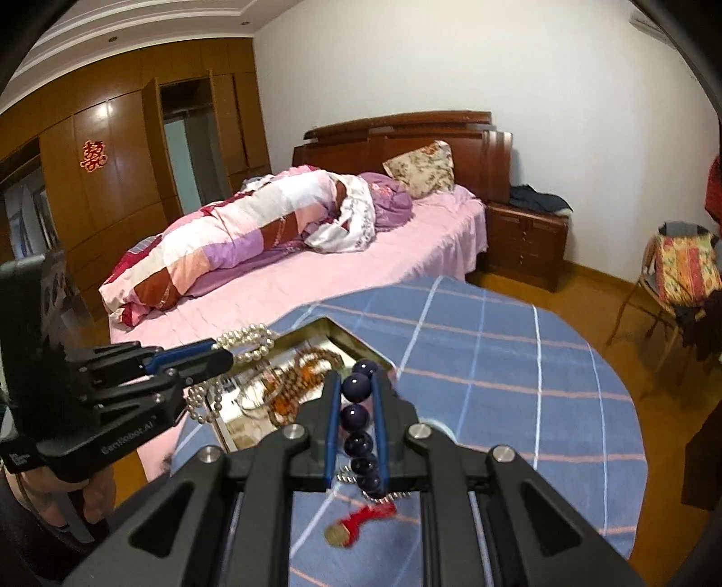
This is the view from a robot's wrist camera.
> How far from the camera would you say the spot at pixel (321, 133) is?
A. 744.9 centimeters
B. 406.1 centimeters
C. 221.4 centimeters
C
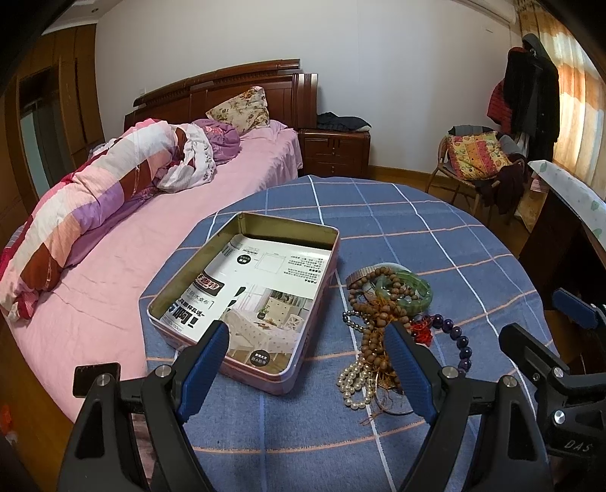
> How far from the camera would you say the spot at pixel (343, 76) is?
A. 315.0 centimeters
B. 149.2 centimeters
B
